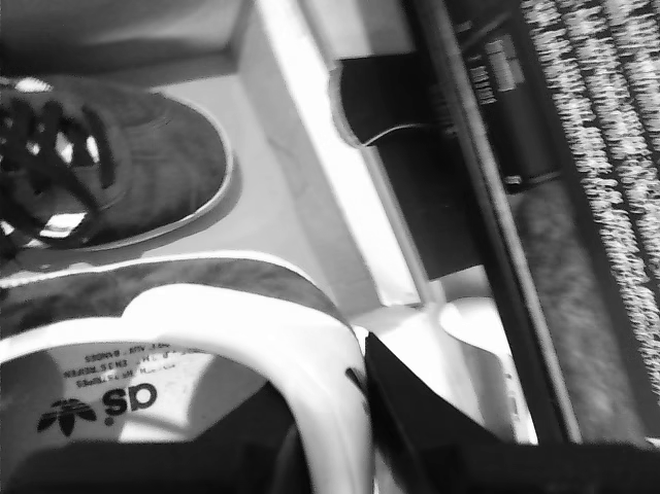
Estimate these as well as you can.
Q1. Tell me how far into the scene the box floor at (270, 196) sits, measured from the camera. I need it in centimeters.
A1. ~32.9 cm

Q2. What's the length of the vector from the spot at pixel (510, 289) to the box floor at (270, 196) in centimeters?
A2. ~17.1 cm

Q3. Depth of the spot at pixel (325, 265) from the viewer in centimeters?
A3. ~32.4 cm

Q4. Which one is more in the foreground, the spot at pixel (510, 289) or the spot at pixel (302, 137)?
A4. the spot at pixel (510, 289)

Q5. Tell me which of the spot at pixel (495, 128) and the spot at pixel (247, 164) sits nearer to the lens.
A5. the spot at pixel (495, 128)

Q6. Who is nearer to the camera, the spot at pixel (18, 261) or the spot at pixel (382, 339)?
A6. the spot at pixel (18, 261)

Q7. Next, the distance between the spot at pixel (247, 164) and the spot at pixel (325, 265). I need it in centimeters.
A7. ~9.0 cm

